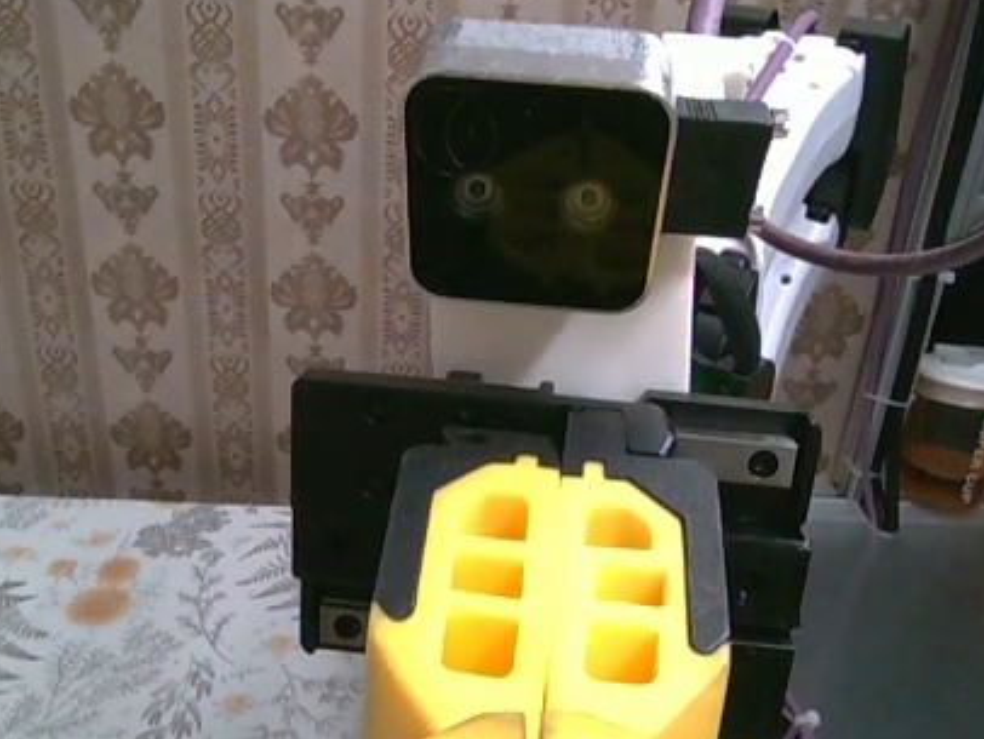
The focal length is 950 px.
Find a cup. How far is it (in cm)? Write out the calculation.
Location: (953, 425)
Edge pixels: (934, 475), (981, 348)
Size in pixels = √((981 - 934)² + (475 - 348)²) = 135 px
Actual size ≈ 11.7 cm
Depth = focal length × actual size / size in pixels = 950 × 11.7 / 135 = 82.3 cm
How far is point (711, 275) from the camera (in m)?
0.33
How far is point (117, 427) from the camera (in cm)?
80.6
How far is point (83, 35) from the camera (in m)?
0.67
